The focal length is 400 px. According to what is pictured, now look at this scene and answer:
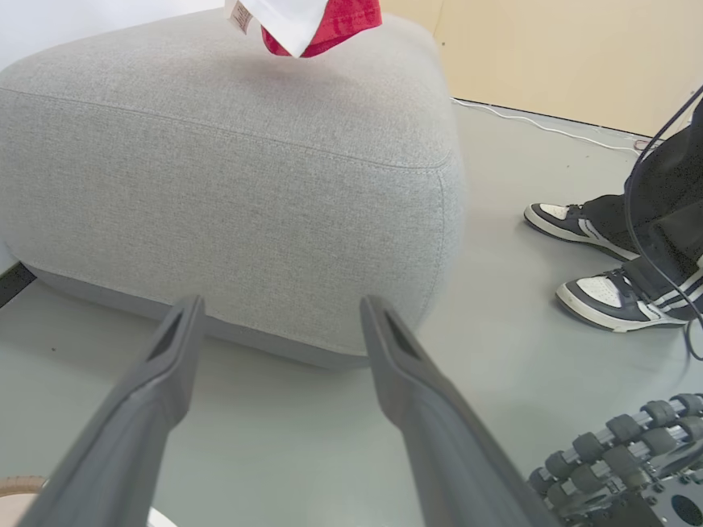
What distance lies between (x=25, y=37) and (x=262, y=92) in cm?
37.0

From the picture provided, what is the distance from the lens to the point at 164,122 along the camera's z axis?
0.34m

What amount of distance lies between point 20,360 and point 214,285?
12.60 inches

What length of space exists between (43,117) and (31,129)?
0.064 feet

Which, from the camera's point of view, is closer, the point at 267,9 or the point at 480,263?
the point at 267,9

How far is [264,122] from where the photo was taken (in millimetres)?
349

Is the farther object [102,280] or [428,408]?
[102,280]

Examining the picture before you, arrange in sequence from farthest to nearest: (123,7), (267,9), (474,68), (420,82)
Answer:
1. (474,68)
2. (123,7)
3. (420,82)
4. (267,9)

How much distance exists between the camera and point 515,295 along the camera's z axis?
32.56 inches

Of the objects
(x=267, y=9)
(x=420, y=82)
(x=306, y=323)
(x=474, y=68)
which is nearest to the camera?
(x=267, y=9)

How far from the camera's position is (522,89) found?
2056mm

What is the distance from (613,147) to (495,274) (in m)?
1.36

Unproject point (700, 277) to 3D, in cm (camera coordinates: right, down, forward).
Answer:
(57.2, 2.3, 72.0)

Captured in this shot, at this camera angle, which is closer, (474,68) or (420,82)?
(420,82)

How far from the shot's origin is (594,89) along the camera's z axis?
2025mm

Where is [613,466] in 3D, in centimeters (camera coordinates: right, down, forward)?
(21.4, 16.8, 35.6)

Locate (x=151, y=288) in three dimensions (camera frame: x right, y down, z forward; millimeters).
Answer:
(-235, 31, 439)

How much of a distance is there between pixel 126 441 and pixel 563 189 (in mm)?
1463

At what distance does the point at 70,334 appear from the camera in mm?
519

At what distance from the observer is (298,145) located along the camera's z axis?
13.65 inches

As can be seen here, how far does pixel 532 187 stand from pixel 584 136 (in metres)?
0.84

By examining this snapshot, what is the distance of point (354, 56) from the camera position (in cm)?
50.2

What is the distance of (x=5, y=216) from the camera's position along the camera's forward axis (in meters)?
0.41
